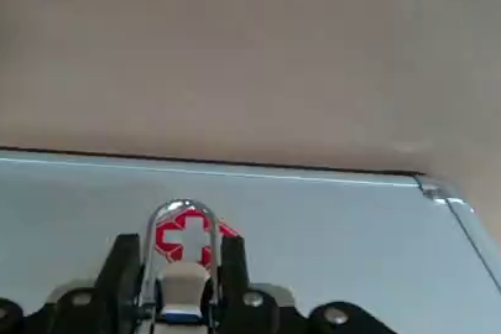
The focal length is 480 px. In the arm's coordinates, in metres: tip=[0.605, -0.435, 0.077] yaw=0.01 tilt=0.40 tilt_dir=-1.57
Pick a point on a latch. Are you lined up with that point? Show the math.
Latch: at (182, 277)
Spot straight below the gripper: (182, 261)
Offset right in the image ≈ 0.000 m
Offset up in the image ≈ -0.001 m
Image right, in the arm's axes = (cos(yaw), sin(yaw)) = (cos(0.01), sin(0.01)) = (1.000, 0.010)
Image up, in the arm's axes = (-sin(yaw), cos(yaw)) = (-0.010, 1.000)
Move = offset right × image right + offset up × image up = 0.000 × (1.000, 0.010) + (-0.001) × (-0.010, 1.000) = (0.000, -0.001) m
Target = tip + move = (0.605, -0.435) + (0.000, -0.001) = (0.605, -0.436) m
Length of the move = √(0.000² + (-0.001)²) = 0.001 m
Lined up (within 0.02 m)? 0.001 < 0.02, so yes
